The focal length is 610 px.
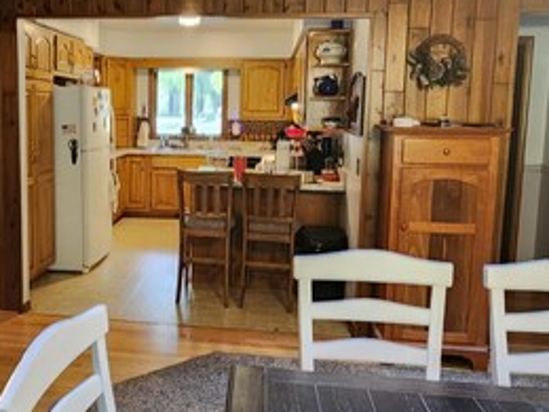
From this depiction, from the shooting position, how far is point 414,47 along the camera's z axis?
3.79m

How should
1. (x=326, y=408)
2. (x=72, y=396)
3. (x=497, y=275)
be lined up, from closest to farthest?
(x=72, y=396) → (x=326, y=408) → (x=497, y=275)

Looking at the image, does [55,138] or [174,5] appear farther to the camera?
[55,138]

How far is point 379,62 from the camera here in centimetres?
380

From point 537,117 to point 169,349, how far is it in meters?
3.54

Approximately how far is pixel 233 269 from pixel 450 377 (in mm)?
1938

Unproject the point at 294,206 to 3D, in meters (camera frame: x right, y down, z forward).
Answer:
(0.11, 0.00, 4.32)

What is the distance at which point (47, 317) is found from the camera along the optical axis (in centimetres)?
388

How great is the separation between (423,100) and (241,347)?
1818 millimetres

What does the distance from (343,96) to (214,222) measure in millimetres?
1759

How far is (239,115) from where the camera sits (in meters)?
8.03

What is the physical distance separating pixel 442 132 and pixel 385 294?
97 cm

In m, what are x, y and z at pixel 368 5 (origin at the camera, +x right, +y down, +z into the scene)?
(0.53, -1.20, 3.75)

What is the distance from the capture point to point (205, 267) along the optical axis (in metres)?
5.06

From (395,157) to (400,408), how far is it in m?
2.14

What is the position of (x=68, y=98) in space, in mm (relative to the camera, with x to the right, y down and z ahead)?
(-1671, -871, 4694)

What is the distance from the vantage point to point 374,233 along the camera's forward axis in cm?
390

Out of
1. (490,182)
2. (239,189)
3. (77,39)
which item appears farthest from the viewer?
(77,39)

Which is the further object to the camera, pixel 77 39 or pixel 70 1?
pixel 77 39

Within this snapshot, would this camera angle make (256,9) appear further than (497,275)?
Yes

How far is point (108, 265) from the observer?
531cm

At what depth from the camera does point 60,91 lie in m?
4.68

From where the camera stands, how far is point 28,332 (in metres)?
3.64
